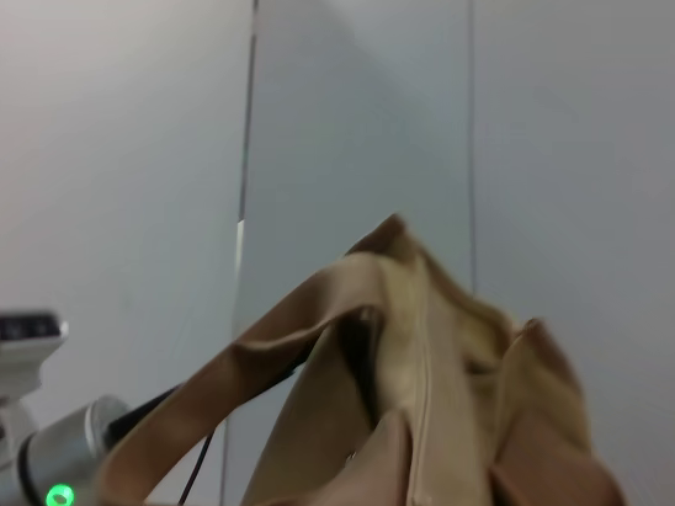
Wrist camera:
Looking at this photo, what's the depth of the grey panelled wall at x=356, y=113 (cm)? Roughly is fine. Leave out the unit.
97
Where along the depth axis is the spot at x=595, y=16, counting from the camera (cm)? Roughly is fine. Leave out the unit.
76
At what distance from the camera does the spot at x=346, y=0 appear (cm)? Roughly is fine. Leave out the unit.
102
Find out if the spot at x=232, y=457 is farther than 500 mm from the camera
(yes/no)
yes
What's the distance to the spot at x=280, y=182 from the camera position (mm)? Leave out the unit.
1040
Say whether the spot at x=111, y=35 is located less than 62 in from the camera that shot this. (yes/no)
yes
